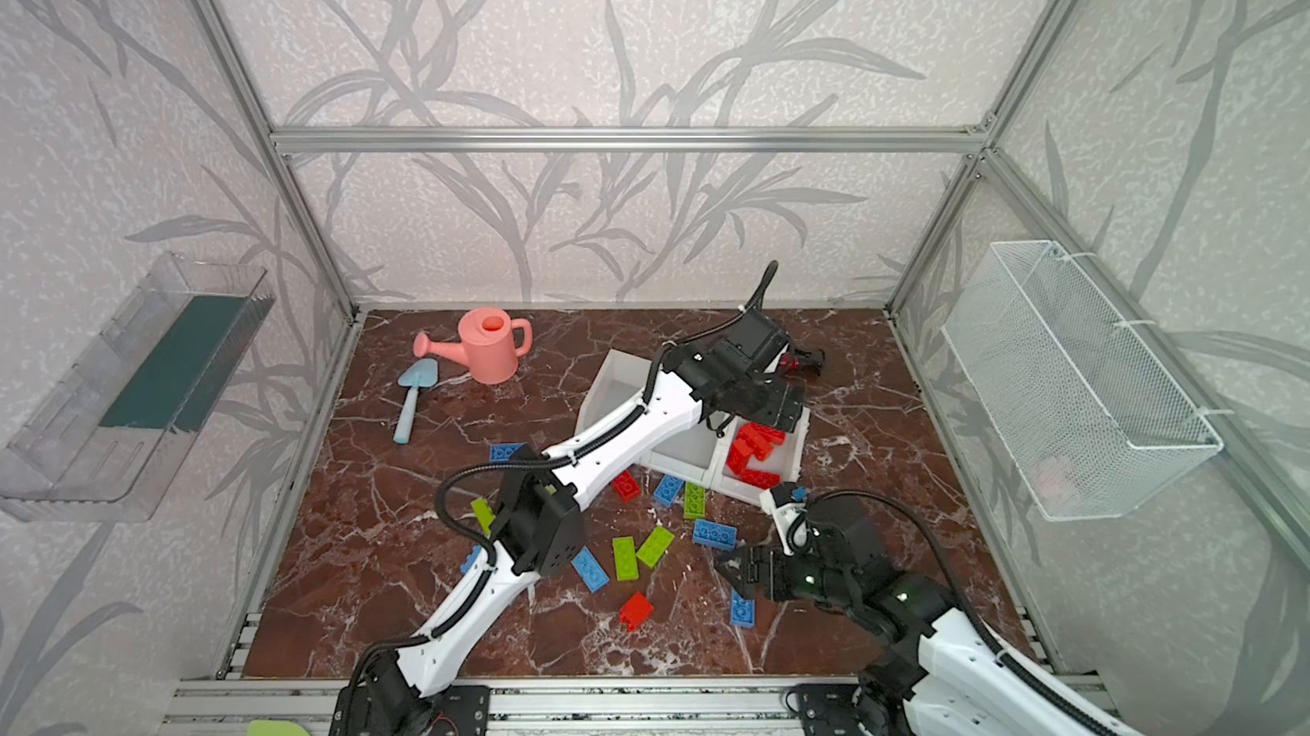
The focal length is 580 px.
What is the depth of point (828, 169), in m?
1.037
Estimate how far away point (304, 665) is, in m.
0.793
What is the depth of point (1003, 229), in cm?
96.4
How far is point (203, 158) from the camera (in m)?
0.837
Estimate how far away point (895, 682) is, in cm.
65.0
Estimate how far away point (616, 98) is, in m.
0.930
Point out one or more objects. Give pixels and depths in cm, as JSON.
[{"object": "red lego", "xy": [637, 608], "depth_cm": 81.7}, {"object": "pink watering can", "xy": [492, 344], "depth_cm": 102.6}, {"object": "green lego under bins", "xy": [694, 493], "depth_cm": 93.9}, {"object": "green lego centre upright", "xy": [625, 558], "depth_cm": 88.5}, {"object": "white wire basket", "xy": [1100, 423], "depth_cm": 63.0}, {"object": "green lego centre tilted", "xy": [653, 546], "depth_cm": 89.1}]
